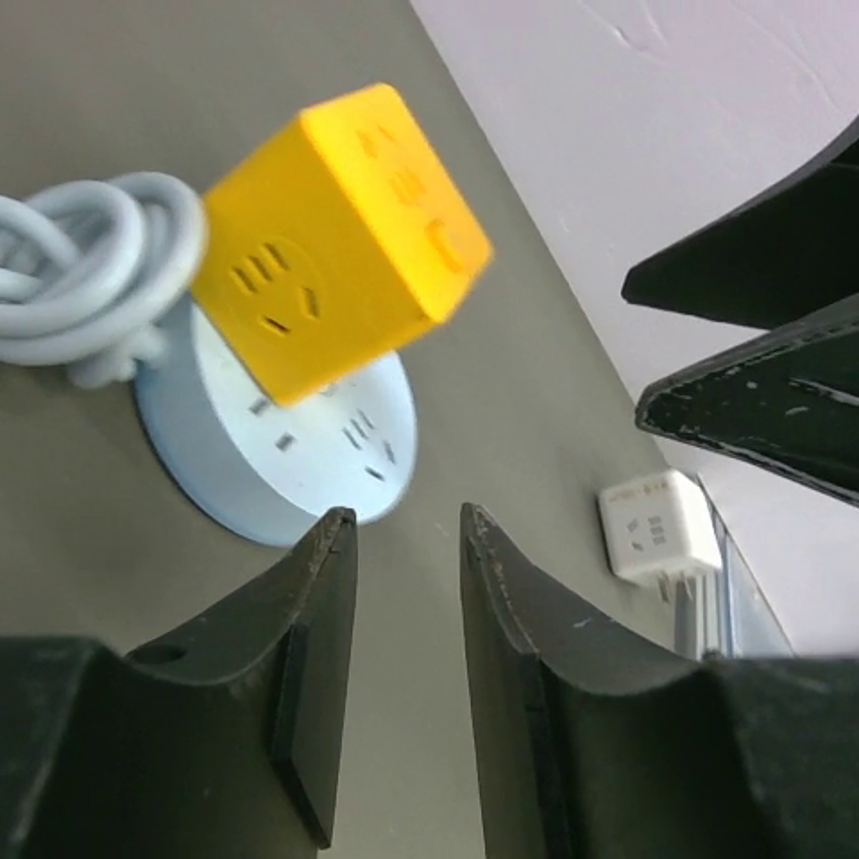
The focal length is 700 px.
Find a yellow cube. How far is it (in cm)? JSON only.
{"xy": [349, 246], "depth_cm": 17.1}
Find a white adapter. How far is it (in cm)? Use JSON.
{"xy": [655, 518], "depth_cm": 43.9}
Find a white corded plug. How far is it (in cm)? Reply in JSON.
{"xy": [76, 272], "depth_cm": 16.0}
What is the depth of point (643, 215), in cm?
59.0
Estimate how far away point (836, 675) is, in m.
0.032
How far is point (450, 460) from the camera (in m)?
0.338
